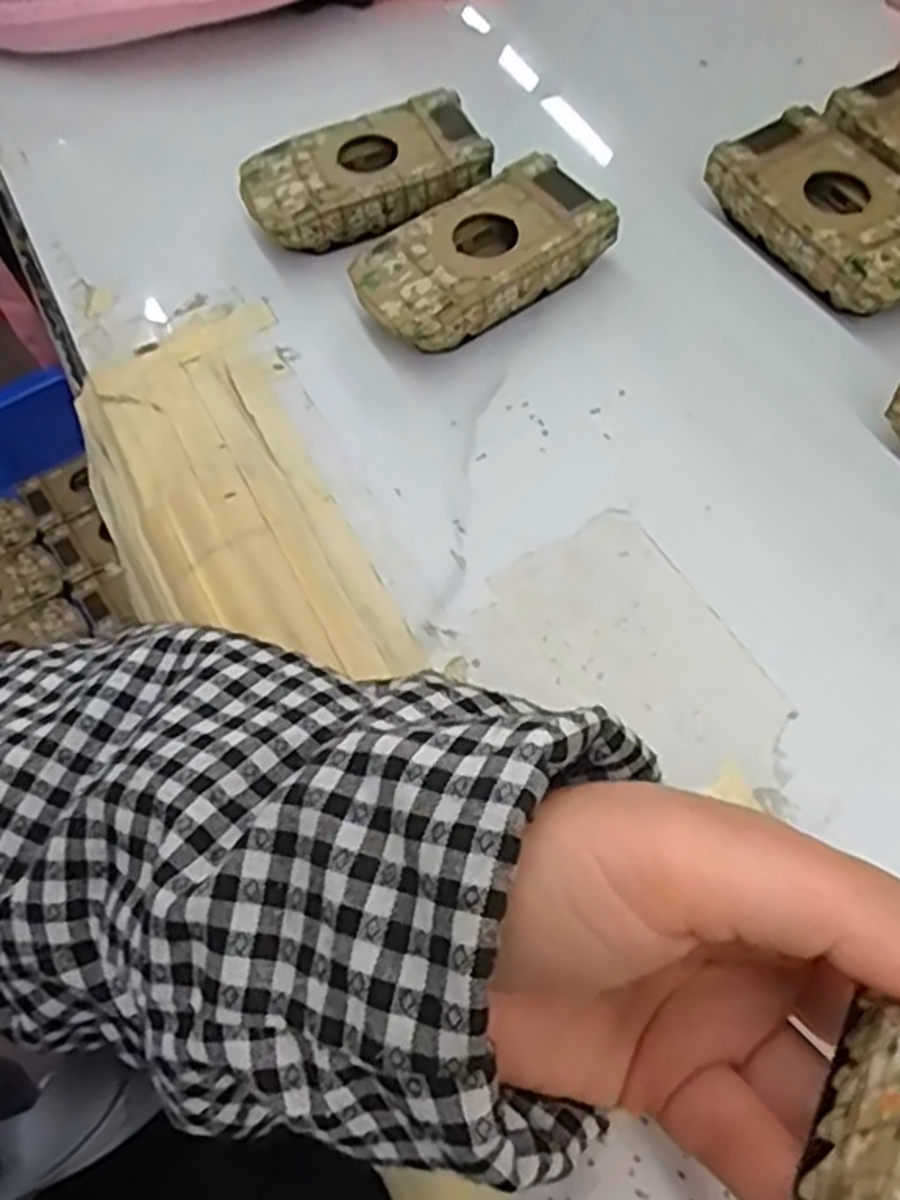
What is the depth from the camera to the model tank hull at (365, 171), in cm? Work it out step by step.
Edge pixels: (251, 217), (487, 138)
Real size parallel to the image plane ≈ 10.2 cm
Size in the image = √((487 - 251)² + (217 - 138)²) = 249 px
Focal length ≈ 920 px
Distance from the camera = focal length × real size / size in the image = 920 × 10.2 / 249 = 37.7 cm
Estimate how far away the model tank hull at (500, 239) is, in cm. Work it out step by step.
Edge pixels: (373, 319), (593, 194)
Real size parallel to the image plane ≈ 9.7 cm
Size in the image = √((593 - 373)² + (319 - 194)²) = 253 px
Distance from the camera = focal length × real size / size in the image = 920 × 9.7 / 253 = 35.3 cm
